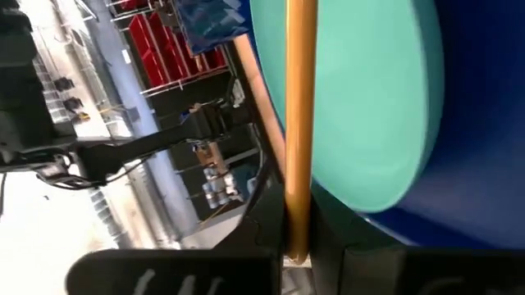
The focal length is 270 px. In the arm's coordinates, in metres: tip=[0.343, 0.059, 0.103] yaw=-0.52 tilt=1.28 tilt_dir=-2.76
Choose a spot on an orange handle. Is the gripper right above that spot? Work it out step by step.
Orange handle: at (301, 123)
Spot straight below the gripper: (493, 94)
Offset right in the picture: about -0.011 m
Offset up in the picture: about 0.040 m, ignoring height (the point only appears below the landing spot because of the viewpoint)
Picture right, in the arm's axes = (cos(yaw), sin(yaw)) = (cos(-0.52), sin(-0.52)) = (0.868, -0.497)
Picture up, in the arm's axes = (-sin(yaw), cos(yaw)) = (0.497, 0.868)
Move = offset right * picture right + offset up * picture up = -0.011 * (0.868, -0.497) + 0.040 * (0.497, 0.868) = (0.010, 0.040) m
Goal = tip + move = (0.343, 0.059) + (0.010, 0.040) = (0.353, 0.099) m
Distance to move = sqrt(0.010^2 + 0.040^2) = 0.041 m
Lined up (within 0.02 m)? 0.041 >= 0.02, so no
